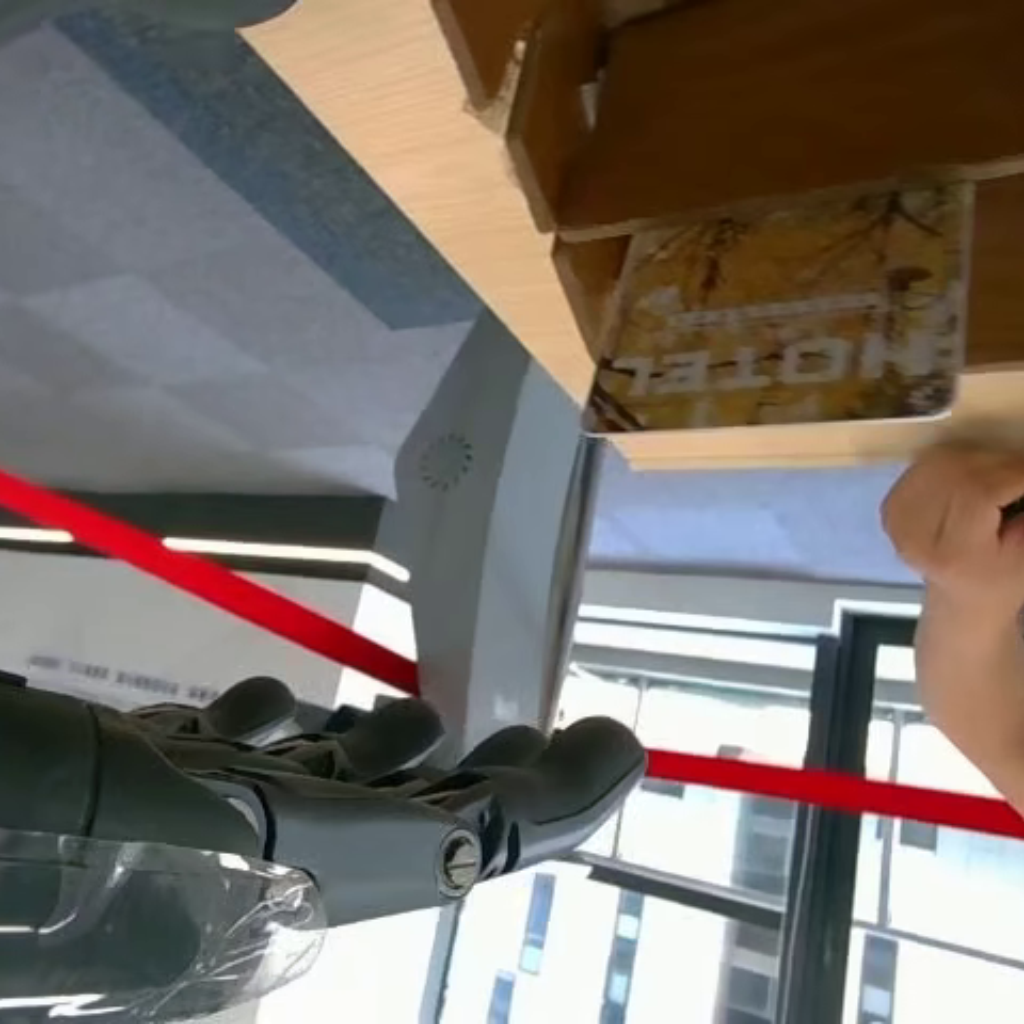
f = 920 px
The hotel card located at (784, 306) is approximately 2.1 inches in width.
